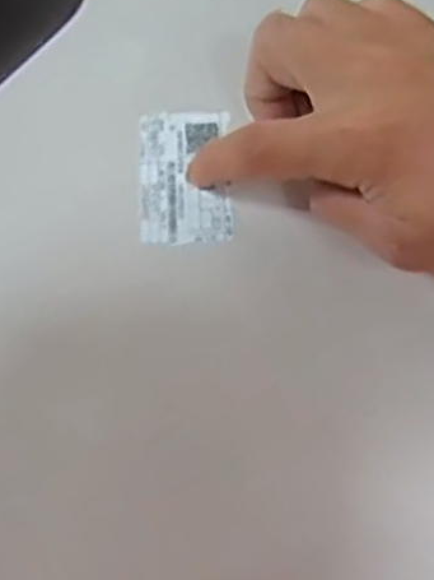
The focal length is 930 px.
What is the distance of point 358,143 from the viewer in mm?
318

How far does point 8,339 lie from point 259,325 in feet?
0.321

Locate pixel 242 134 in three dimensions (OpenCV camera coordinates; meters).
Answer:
(0.009, -0.057, 0.341)

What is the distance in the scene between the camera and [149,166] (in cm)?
38.3

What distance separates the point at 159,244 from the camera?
0.376 meters

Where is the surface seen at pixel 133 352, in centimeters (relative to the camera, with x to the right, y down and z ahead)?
(-3.3, 2.4, 36.5)

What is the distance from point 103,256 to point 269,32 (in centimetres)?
11.0

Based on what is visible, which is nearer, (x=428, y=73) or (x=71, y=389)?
(x=428, y=73)

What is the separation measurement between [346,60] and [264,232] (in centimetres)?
8.0

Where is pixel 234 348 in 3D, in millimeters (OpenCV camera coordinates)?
(7, 22, 370)

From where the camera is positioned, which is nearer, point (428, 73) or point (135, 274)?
point (428, 73)

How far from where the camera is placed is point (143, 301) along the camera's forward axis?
37.0 centimetres

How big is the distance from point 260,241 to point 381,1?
10.6cm

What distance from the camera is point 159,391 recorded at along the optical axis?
14.31 inches

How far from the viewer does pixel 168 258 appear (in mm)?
374

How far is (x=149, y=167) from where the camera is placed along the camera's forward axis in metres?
0.383

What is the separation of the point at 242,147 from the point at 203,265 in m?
0.056

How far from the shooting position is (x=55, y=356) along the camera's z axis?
362 mm

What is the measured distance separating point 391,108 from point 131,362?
0.138 meters

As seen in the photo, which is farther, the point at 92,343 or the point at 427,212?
the point at 92,343

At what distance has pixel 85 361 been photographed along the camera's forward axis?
0.363 metres
